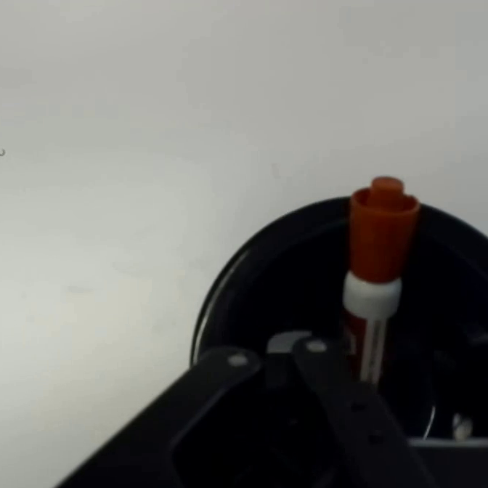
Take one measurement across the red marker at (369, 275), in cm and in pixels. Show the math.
Actual span ≈ 5.5 cm
Edges: (352, 354), (391, 177)
Span in pixels = √((391 - 352)² + (354 - 177)²) = 181 px
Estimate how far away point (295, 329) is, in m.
0.171
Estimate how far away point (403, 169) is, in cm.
26.6
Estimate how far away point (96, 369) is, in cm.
23.2
